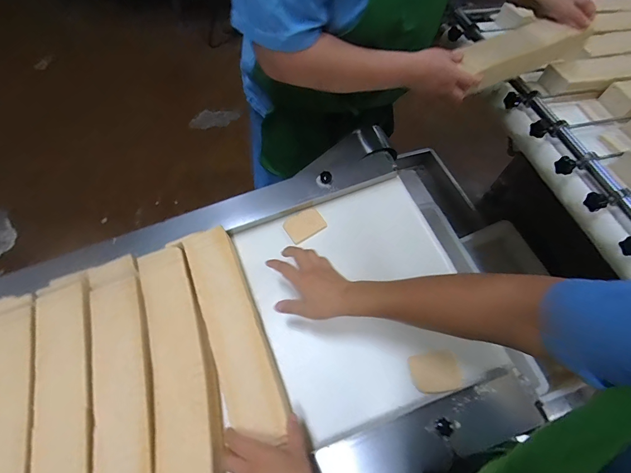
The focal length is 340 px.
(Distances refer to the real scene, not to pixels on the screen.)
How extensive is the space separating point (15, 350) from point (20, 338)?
1.8cm

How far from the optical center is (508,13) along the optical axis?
0.961 metres

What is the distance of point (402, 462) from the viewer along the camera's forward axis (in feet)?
1.633

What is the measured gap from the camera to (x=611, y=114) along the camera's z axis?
33.42 inches

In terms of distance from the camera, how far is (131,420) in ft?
1.578

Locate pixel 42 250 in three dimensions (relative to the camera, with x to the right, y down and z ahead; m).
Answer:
(-1.347, 0.067, 1.690)

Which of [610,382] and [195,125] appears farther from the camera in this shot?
[195,125]

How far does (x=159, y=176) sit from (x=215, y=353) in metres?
1.690

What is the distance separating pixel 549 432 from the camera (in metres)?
0.251

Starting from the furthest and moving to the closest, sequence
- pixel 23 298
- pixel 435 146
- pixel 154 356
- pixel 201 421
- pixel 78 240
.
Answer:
pixel 435 146
pixel 78 240
pixel 23 298
pixel 154 356
pixel 201 421

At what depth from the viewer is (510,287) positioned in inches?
14.58

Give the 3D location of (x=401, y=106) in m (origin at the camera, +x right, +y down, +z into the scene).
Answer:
(0.453, -0.689, 1.816)

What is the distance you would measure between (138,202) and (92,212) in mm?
276

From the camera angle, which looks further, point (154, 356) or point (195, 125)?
point (195, 125)

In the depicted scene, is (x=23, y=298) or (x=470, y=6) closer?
(x=23, y=298)

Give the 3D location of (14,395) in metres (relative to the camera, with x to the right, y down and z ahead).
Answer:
(-0.444, 0.234, 0.506)

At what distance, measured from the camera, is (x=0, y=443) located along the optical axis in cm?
47.9

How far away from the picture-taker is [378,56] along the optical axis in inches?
22.84

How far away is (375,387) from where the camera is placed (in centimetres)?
55.3

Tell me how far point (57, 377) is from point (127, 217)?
1.467m

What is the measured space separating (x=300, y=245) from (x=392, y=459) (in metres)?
0.377

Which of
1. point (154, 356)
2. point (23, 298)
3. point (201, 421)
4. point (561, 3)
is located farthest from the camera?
point (561, 3)

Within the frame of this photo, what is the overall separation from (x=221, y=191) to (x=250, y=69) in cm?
113.3
